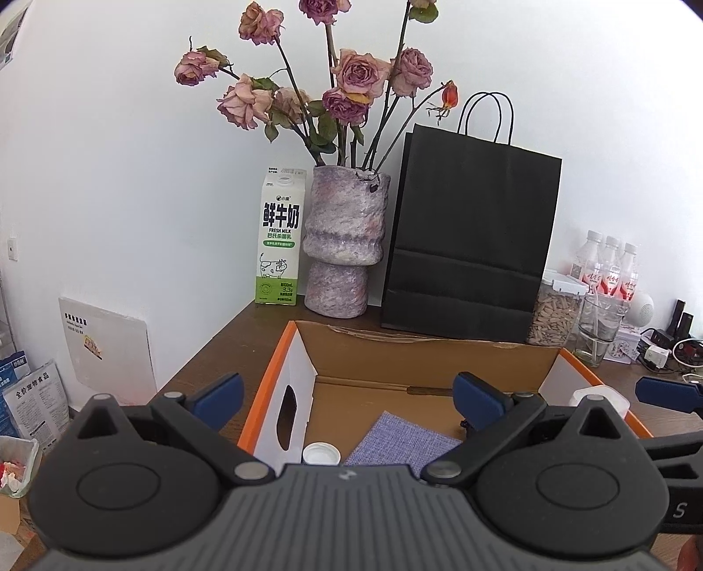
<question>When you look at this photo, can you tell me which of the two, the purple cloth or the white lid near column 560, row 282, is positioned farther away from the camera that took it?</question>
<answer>the white lid</answer>
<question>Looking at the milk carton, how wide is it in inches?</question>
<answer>2.8 inches</answer>
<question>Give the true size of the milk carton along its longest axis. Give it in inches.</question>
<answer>9.1 inches</answer>
